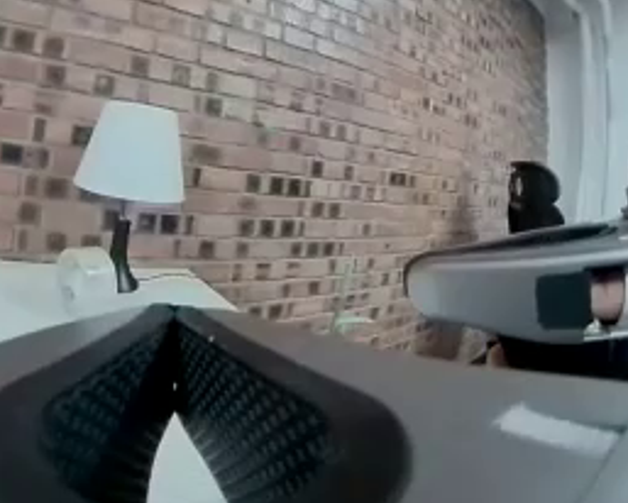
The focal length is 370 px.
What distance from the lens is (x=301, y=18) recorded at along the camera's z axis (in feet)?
3.026

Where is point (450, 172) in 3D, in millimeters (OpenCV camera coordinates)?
(590, -308, 1627)

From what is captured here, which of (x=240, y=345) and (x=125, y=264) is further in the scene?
(x=125, y=264)

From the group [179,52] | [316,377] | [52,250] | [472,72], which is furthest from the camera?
[472,72]

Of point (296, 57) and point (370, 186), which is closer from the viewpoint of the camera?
point (296, 57)

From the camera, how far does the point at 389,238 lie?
140.5 centimetres

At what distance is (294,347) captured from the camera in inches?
3.84

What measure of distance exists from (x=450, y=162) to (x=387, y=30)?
0.647m

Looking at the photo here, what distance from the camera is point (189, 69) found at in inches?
29.03

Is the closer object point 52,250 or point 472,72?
point 52,250

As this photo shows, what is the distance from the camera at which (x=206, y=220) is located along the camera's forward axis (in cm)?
87.8

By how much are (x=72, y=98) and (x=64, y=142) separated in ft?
0.312

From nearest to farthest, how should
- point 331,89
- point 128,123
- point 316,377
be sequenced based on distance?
point 316,377
point 128,123
point 331,89

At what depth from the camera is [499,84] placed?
189.1cm

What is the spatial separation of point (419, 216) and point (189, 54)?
3.551 feet

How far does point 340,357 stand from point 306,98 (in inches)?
39.69

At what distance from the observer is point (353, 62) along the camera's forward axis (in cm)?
109.4

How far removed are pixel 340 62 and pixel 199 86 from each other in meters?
0.499

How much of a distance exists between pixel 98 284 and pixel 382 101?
1.071 meters

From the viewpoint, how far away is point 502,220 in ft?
7.057

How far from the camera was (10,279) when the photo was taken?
1.739ft

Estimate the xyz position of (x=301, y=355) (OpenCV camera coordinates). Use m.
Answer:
(-0.002, 0.024, 0.093)

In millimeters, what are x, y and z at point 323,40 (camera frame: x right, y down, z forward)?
(63, -603, 994)
